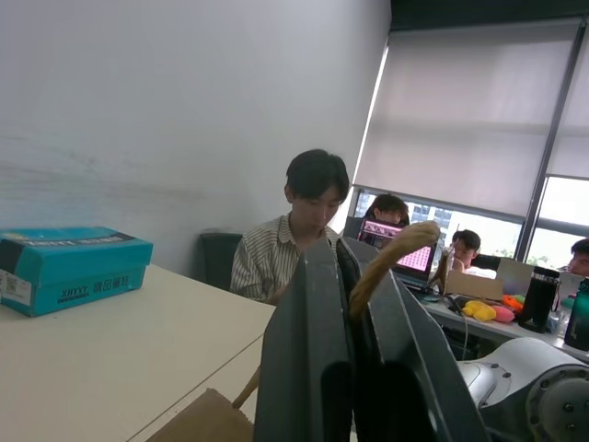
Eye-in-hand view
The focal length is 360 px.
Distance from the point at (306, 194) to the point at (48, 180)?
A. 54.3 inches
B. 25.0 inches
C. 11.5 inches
B
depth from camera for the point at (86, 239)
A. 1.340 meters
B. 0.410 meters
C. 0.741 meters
C
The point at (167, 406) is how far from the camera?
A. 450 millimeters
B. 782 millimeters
A
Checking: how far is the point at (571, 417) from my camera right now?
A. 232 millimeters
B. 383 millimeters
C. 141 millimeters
A
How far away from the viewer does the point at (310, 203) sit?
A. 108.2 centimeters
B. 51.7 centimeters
A
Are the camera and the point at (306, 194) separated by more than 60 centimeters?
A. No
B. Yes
B
